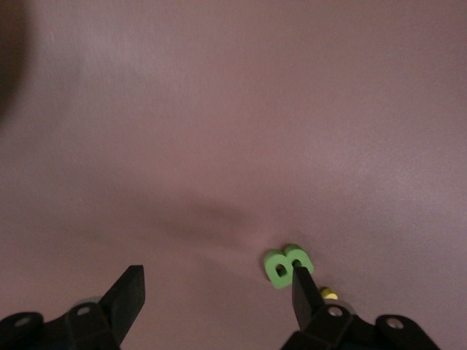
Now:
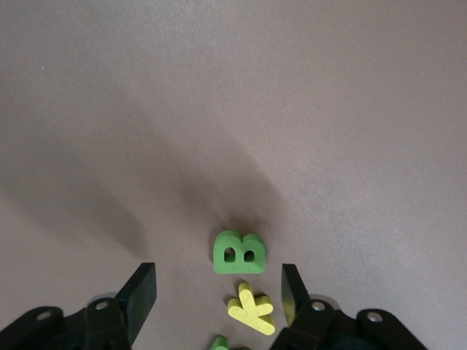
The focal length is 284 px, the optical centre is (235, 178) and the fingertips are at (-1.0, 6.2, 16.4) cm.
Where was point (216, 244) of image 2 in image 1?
[265, 266]
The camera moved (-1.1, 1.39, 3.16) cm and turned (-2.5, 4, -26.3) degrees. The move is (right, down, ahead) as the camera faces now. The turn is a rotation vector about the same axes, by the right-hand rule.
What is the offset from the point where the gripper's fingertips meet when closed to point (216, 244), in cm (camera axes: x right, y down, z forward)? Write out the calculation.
Same point in image 1: (265, 266)
Lens distortion: small
Without the rotation = (265, 266) rotated by (2.5, -4, 26.3) degrees = (207, 253)
Parallax in x = 207 - 216 = -9 px, too small to triangulate
Depth ≈ 16.8 cm
Right of the camera = (x - centre x) · depth / focal length = (216 - 235) · 16.8 / 284 = -1.1 cm
Down from the camera = (y - centre y) · depth / focal length = (244 - 178) · 16.8 / 284 = 3.9 cm
Offset = (right, down, depth) - fingertips = (-1.1, 3.9, 16.8) - (-1.0, 6.2, 16.4) = (-0.1, -2.3, 0.4) cm
Between the fingers? no
